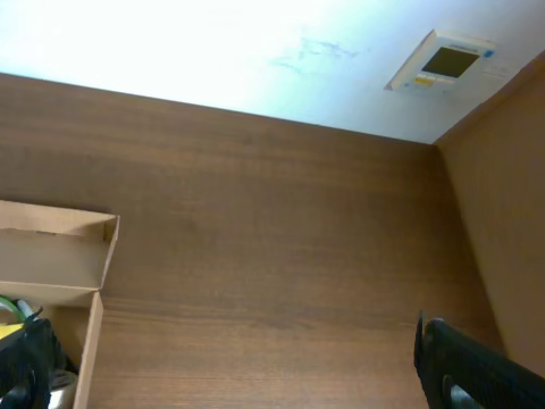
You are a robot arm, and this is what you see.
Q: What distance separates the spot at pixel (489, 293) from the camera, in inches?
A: 29.4
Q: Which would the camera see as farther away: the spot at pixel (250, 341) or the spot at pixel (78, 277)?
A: spot at pixel (250, 341)
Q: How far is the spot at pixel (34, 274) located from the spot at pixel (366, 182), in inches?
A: 24.1
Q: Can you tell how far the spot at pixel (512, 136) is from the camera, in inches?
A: 28.9
